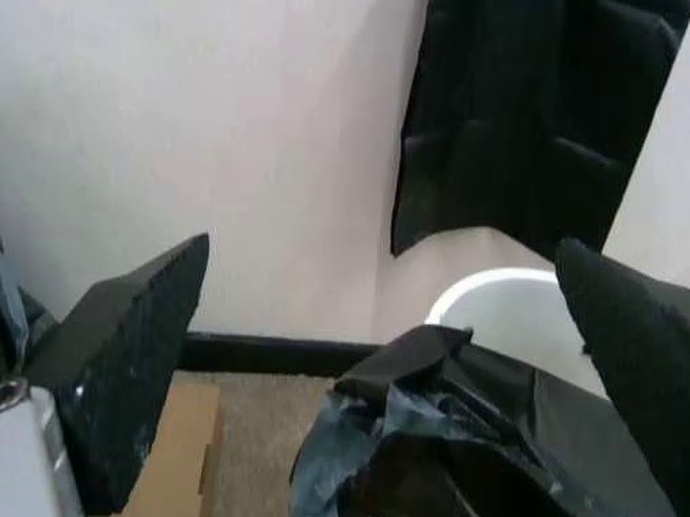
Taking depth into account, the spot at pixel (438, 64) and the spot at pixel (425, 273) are 22 cm apart.
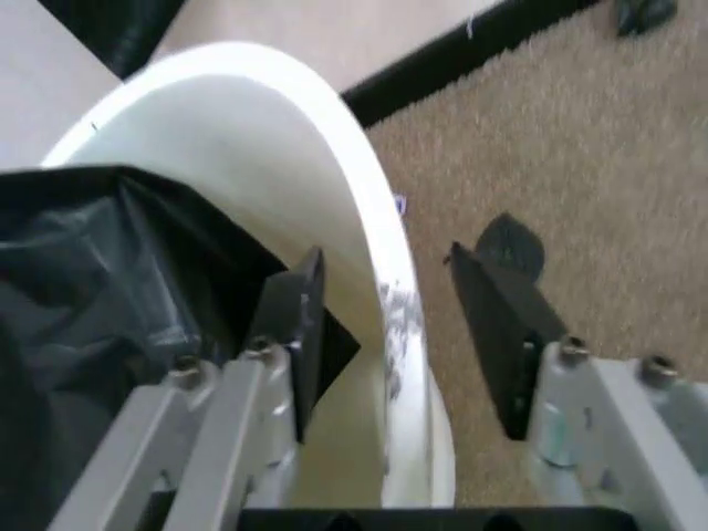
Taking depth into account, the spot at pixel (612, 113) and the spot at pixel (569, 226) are 9 cm apart.
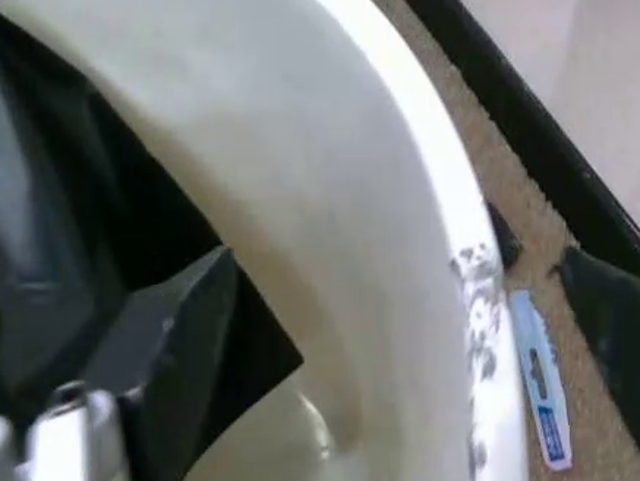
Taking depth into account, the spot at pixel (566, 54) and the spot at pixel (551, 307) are 15 cm apart.
